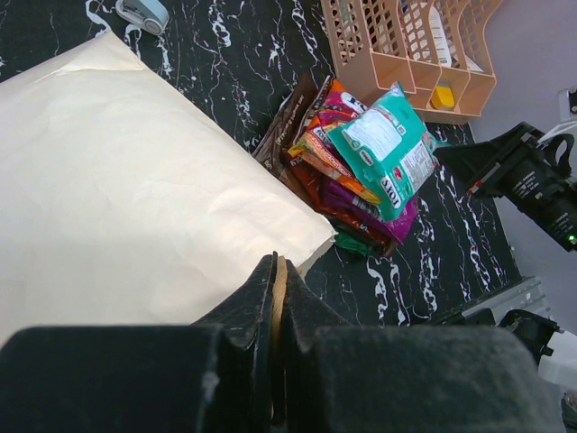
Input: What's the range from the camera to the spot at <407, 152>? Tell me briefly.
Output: I'd say 458 millimetres.
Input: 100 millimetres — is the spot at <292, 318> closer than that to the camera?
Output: yep
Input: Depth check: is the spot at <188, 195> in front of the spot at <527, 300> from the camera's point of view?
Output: yep
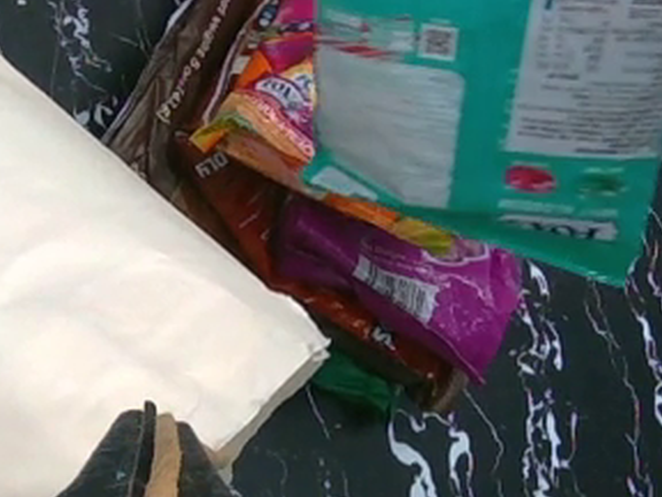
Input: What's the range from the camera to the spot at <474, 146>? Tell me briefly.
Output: I'd say 340 millimetres.
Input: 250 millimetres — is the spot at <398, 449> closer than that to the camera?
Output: nope
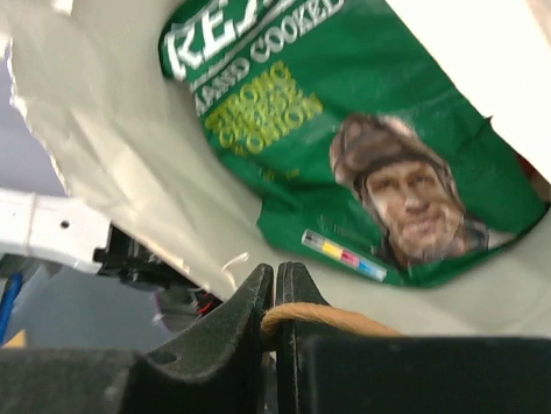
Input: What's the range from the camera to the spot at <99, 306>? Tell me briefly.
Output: I'd say 675 millimetres.
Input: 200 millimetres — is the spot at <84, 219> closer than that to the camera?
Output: nope
